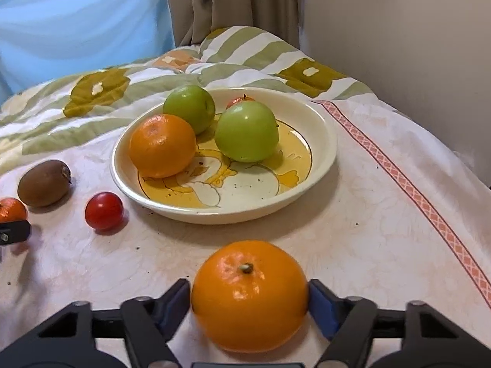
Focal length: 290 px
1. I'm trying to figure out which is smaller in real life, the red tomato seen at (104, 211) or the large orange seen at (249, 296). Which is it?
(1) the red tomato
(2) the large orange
1
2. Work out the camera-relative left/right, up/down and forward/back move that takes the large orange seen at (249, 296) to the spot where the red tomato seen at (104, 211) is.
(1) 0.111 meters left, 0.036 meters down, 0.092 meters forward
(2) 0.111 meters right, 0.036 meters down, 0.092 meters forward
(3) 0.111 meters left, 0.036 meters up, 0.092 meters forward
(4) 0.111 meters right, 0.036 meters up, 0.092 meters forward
3
